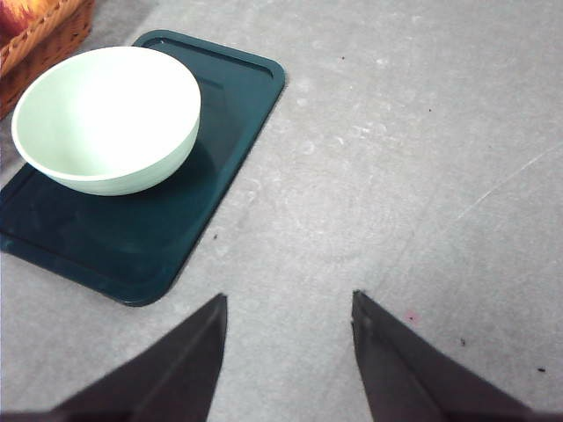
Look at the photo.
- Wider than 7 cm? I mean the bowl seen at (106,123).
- yes
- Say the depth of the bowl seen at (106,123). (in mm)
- 343 mm
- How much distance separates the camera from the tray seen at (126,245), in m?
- 0.304 m
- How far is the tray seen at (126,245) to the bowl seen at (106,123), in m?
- 0.114 m
